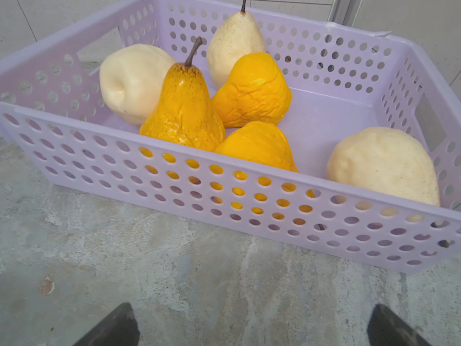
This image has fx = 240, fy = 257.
The yellow pear at (184, 120) lies roughly 5.2 in from the fingertips.
